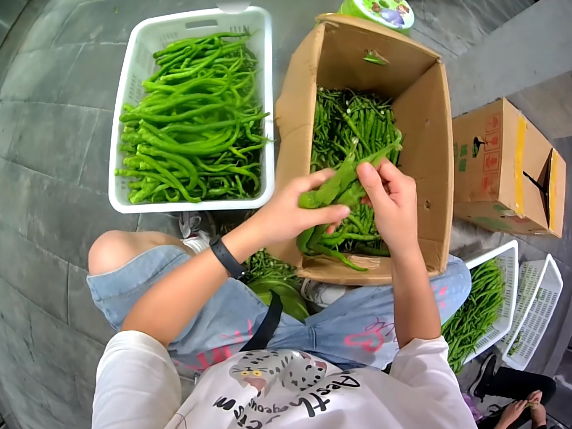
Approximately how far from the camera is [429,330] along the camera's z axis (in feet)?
1.045

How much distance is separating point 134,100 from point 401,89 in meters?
0.744

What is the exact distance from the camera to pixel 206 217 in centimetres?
74.5

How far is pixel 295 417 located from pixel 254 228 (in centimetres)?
21.5

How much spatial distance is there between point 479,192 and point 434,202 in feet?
0.626

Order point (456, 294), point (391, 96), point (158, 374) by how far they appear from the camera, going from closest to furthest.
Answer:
point (158, 374), point (456, 294), point (391, 96)

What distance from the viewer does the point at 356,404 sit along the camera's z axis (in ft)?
0.739

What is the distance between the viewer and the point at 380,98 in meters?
0.732

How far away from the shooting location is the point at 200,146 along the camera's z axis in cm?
48.6

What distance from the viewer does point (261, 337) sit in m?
0.435

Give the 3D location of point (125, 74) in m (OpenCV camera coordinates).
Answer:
(-0.396, -0.348, 0.479)

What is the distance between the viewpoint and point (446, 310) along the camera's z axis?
1.485 feet

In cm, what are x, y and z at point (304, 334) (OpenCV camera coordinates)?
(3.8, 23.4, 46.6)

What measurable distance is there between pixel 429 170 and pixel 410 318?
0.379 m

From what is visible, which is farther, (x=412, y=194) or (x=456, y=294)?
(x=456, y=294)

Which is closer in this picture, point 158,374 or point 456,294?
point 158,374

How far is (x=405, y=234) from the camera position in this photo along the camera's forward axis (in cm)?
26.1

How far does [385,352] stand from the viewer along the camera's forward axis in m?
0.443

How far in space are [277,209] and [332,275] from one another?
0.217 meters

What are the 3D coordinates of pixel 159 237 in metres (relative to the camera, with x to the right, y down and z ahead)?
(-0.210, 0.038, 0.391)

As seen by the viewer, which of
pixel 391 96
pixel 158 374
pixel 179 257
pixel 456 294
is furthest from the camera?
pixel 391 96

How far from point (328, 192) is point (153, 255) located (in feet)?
0.846

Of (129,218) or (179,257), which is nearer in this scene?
(179,257)
